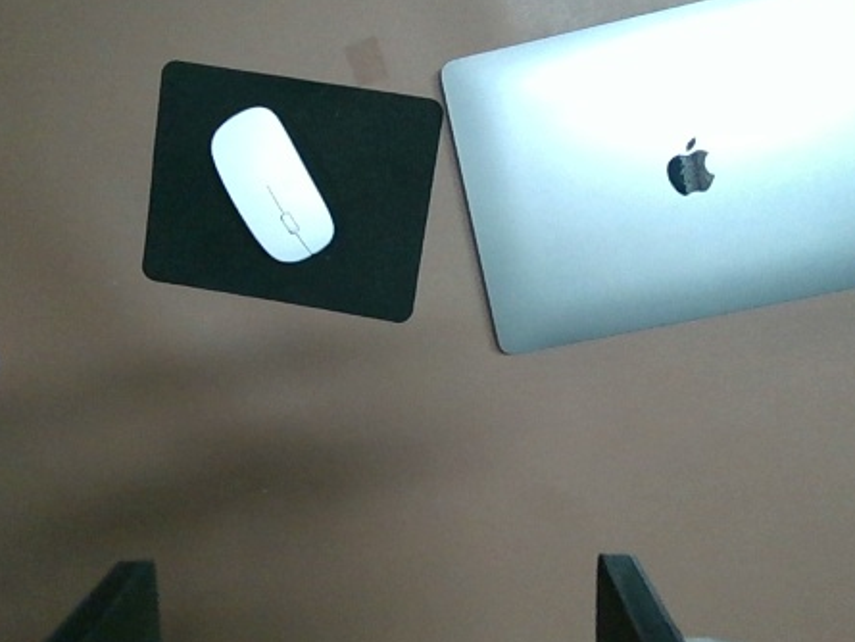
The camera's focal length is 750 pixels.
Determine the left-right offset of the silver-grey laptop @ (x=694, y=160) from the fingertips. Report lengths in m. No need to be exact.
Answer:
From here, 0.19 m right.
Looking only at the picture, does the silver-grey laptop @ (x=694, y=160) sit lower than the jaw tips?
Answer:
No.
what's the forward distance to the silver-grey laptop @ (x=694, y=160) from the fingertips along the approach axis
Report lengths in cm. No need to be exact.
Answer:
Roughly 35 cm ahead of the tips.
